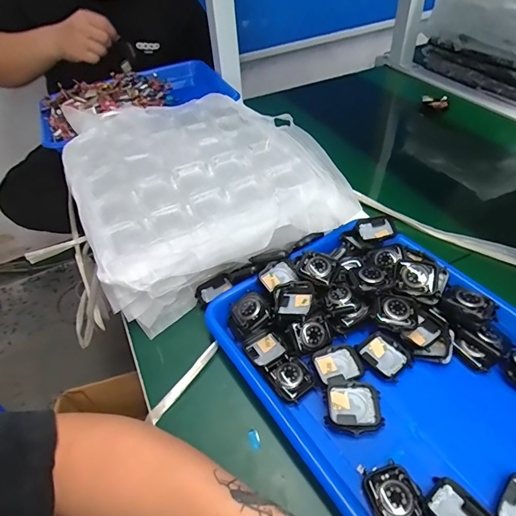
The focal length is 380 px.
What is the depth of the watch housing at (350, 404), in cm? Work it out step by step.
Edge pixels: (325, 418), (382, 418)
Real size ≈ 5.0 cm
Apparent size = 382 − 325 = 57 px
Distance from the camera = focal length × real size / apparent size = 380 × 5.0 / 57 = 33.3 cm
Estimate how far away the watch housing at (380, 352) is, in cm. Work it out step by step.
Edge pixels: (367, 338), (401, 371)
Real size ≈ 4.6 cm
Apparent size = √((401 − 367)² + (371 − 338)²) = 47 px
Distance from the camera = focal length × real size / apparent size = 380 × 4.6 / 47 = 37.2 cm
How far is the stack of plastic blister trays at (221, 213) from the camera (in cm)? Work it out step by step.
Edge pixels: (101, 285), (327, 153)
Real size ≈ 37.1 cm
Apparent size = √((327 − 101)² + (285 − 153)²) = 262 px
Distance from the camera = focal length × real size / apparent size = 380 × 37.1 / 262 = 53.8 cm
